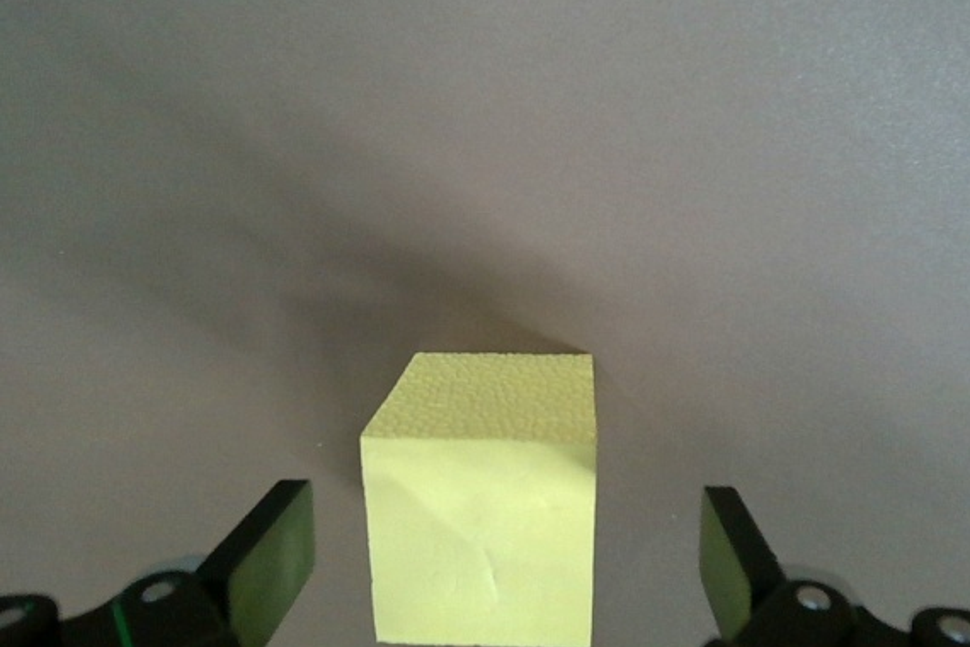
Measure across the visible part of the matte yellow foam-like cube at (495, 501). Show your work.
True size ≈ 5.8 cm
Endpoints: (366, 501), (594, 501)
Size in the image = 594 − 366 = 228 px
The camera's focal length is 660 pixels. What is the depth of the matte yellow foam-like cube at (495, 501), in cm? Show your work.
Depth = focal length × true size / size in the image = 660 × 5.8 / 228 = 16.8 cm
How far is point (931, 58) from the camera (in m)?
0.181
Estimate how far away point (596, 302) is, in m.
0.212
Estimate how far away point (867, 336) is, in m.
0.210
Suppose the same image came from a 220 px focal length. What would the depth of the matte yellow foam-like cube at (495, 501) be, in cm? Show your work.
Depth = focal length × true size / size in the image = 220 × 5.8 / 228 = 5.6 cm
